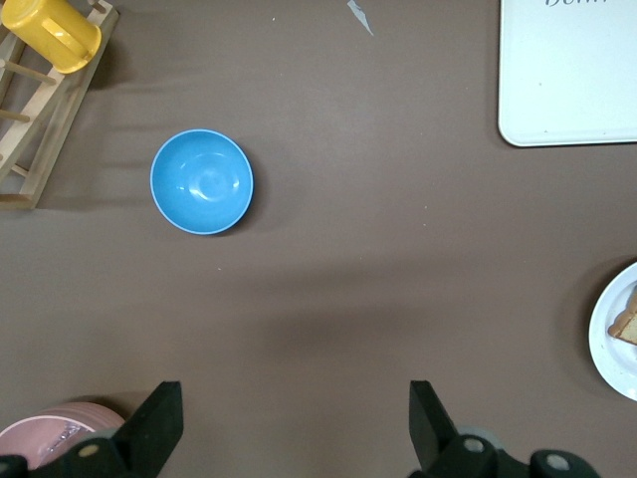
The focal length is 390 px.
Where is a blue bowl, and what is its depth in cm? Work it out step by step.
Position in the image: (202, 181)
Edge pixels: (202, 129), (202, 234)
Apparent size = 234 - 129 = 105 px
Actual size: about 13.6 cm
Depth = focal length * actual size / apparent size = 390 * 13.6 / 105 = 50.5 cm
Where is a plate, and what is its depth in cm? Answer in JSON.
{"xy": [613, 354], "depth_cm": 54.8}
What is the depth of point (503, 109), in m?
0.52
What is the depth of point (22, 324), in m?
0.58
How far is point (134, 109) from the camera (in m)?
0.53
